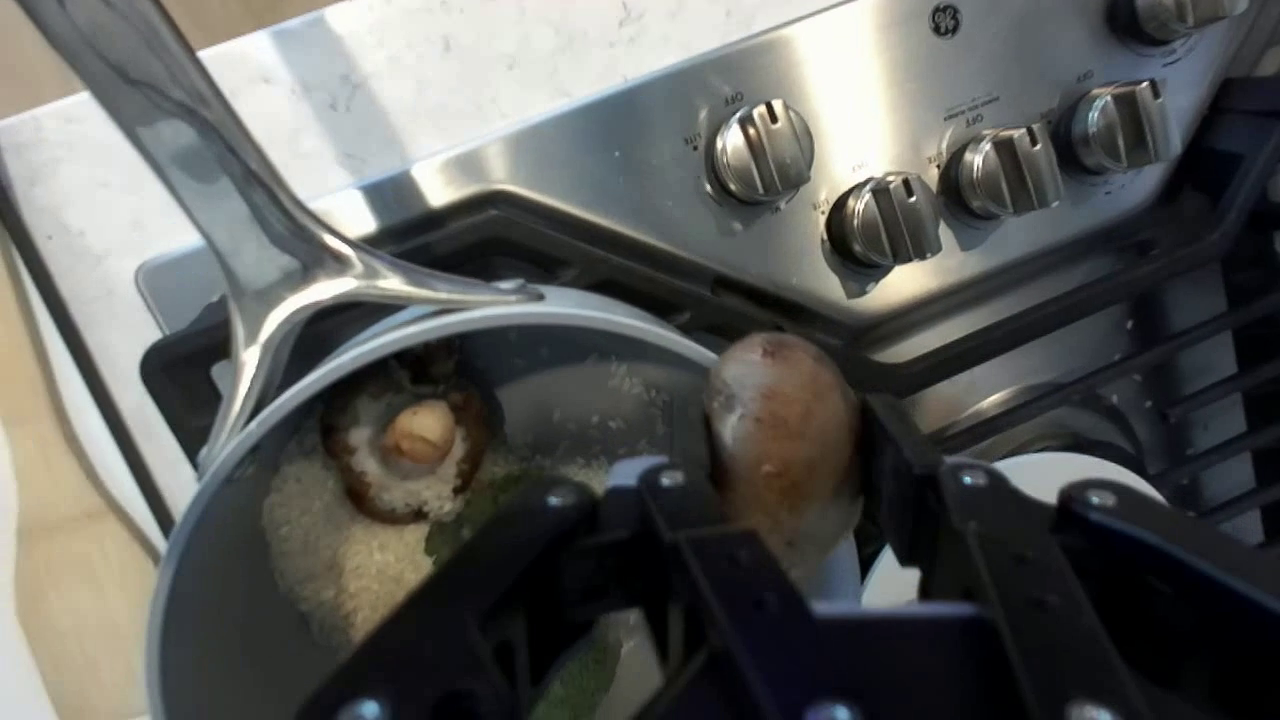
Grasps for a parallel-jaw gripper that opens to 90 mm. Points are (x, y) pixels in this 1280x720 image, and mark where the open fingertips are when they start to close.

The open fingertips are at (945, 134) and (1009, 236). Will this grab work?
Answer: Yes

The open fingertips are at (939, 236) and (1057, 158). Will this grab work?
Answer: Yes

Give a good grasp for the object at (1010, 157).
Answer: [[988, 240], [991, 107]]

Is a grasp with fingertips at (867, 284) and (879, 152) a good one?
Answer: Yes

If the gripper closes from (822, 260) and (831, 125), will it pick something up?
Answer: No

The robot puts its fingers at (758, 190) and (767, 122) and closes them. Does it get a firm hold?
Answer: No

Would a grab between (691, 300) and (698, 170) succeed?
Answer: No

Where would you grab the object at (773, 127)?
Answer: [[740, 85], [768, 220]]

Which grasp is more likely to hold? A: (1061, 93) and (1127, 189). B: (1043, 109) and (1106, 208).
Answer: A

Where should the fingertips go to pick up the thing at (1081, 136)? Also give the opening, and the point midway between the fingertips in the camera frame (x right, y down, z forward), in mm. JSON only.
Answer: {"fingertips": [[1063, 53], [1127, 213]], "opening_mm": 86, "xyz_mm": [220, -111, 358]}

